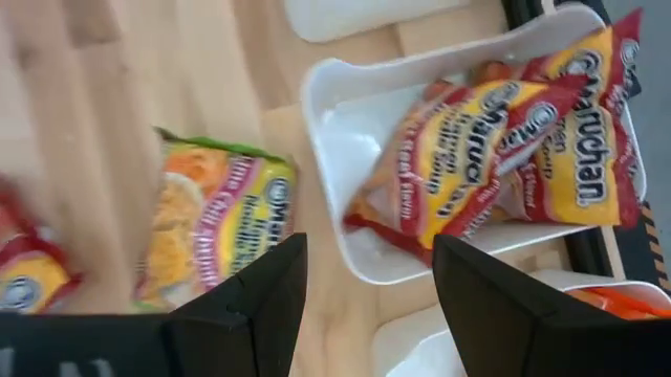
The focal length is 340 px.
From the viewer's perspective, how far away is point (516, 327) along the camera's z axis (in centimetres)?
6.5

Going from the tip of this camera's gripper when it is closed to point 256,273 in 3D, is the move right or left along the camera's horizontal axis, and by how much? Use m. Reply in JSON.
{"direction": "left", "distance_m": 0.029}

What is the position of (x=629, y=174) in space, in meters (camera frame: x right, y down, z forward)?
(0.160, -0.009, 0.186)

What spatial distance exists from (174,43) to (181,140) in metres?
0.089

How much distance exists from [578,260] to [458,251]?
0.253 m

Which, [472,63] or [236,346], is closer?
[236,346]

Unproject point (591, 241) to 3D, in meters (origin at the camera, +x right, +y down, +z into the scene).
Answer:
(0.202, 0.041, 0.270)

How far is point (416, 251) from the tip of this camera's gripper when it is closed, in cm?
11.8

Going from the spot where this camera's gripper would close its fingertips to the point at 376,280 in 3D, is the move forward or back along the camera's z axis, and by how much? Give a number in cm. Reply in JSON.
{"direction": "forward", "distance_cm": 9.0}

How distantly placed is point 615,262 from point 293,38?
32.1cm

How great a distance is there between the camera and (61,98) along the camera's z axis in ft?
0.880

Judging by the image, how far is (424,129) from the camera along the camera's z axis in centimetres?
21.9

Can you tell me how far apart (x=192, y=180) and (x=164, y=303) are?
90 millimetres

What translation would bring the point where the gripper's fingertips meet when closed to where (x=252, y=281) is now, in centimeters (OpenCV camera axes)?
(-2.9, 0.1, -3.8)

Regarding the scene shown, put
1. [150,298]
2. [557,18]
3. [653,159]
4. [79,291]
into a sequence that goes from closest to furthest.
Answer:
[557,18]
[150,298]
[79,291]
[653,159]

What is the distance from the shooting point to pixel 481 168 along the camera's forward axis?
18.8 centimetres

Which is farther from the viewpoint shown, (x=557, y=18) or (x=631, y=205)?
(x=557, y=18)

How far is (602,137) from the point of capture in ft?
0.625

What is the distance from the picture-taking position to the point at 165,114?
273 millimetres

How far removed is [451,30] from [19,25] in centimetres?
35.1

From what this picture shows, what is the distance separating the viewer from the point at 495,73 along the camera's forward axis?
0.818 ft

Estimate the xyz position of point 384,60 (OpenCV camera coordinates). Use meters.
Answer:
(0.037, -0.110, 0.286)

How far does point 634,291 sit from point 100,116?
40.4 cm

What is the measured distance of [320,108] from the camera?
259 millimetres

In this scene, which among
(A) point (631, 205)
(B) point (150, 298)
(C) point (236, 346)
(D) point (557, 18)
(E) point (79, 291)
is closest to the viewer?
(C) point (236, 346)

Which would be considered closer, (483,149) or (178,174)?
(483,149)

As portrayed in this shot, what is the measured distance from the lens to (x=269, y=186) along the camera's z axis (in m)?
0.245
